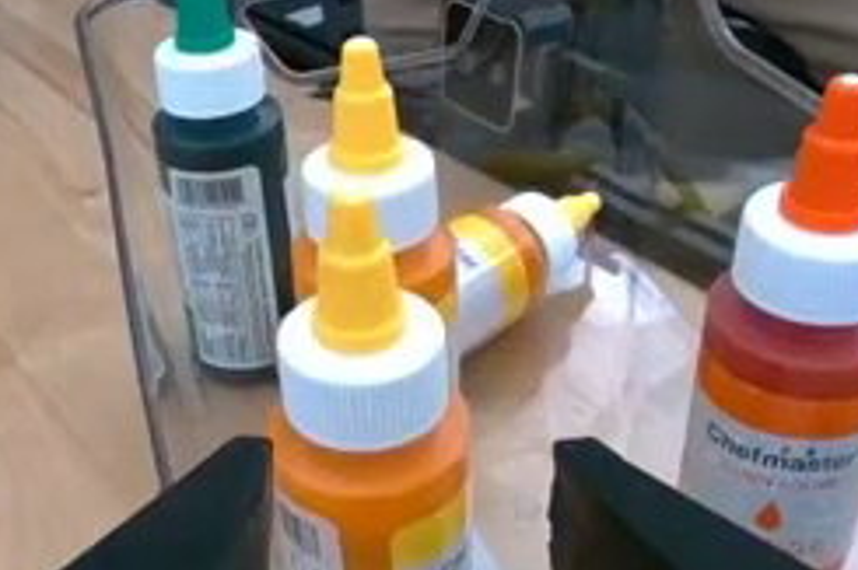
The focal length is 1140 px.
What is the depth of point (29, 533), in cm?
29.5
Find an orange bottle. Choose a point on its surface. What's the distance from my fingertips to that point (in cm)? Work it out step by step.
Where the fingertips would meet: at (406, 488), depth ~ 11.0 cm
Orange bottle: at (372, 162), depth ~ 22.1 cm
Ahead = object depth - fingertip depth = 22.1 - 11.0 = 11.1 cm
Right of the fingertips ~ 0.4 cm
Down from the fingertips ~ -4.4 cm
Straight-line distance = sqrt(ahead**2 + right**2 + down**2) = sqrt(11.1**2 + 0.4**2 + (-4.4)**2) = 11.9 cm
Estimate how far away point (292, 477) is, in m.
0.188
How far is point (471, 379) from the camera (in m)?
0.331
